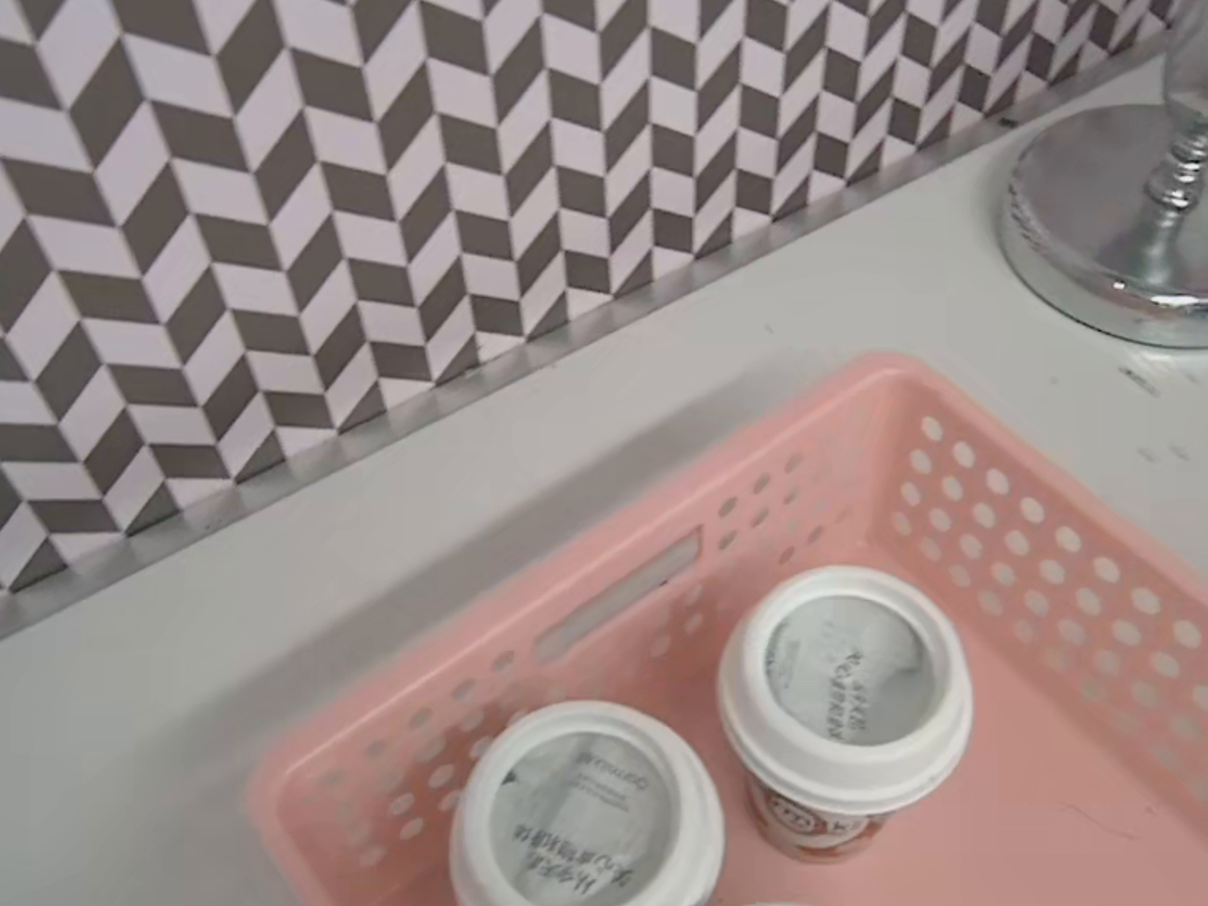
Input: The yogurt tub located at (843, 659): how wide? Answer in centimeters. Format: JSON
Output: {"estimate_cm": 6.9}
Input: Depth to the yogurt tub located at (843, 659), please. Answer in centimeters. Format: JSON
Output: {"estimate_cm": 31.7}
